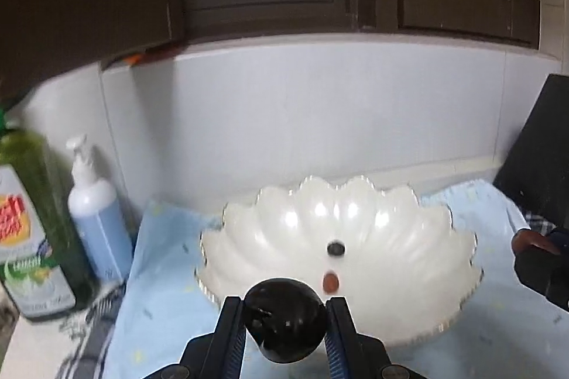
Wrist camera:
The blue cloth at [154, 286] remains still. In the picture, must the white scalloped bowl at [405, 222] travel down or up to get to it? down
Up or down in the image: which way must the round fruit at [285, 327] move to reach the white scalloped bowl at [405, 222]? up
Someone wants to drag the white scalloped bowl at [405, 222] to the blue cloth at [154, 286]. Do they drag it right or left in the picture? left
